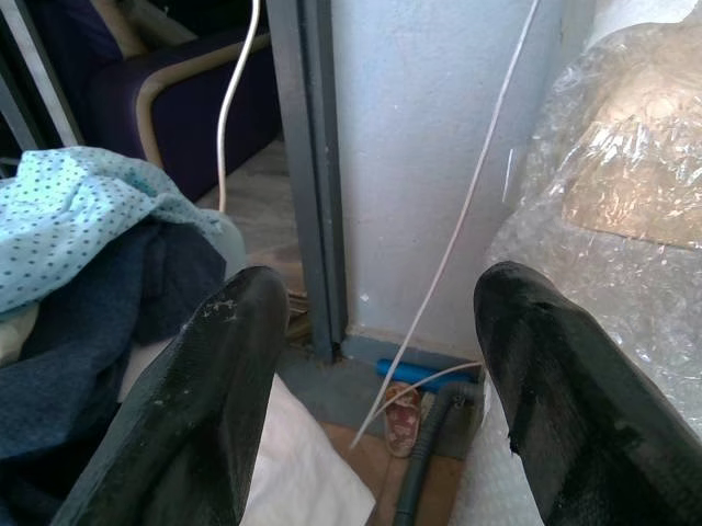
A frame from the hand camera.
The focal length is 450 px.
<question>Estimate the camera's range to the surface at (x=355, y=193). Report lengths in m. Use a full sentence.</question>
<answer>From where the picture was taken, the surface at (x=355, y=193) is about 0.822 meters away.</answer>
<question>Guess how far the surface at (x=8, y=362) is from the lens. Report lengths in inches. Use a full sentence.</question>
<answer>From where the picture was taken, the surface at (x=8, y=362) is about 8.6 inches away.</answer>
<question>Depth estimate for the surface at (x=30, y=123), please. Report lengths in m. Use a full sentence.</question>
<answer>From the lens, the surface at (x=30, y=123) is about 0.962 meters away.</answer>
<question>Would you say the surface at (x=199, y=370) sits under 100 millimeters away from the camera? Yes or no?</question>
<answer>yes</answer>
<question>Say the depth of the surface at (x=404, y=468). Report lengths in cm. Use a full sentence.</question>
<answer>In this image, the depth of the surface at (x=404, y=468) is roughly 86.4 centimeters.</answer>
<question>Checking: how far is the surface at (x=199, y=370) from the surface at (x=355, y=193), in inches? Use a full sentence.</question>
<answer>Between the surface at (x=199, y=370) and the surface at (x=355, y=193), the distance is 30.4 inches.</answer>
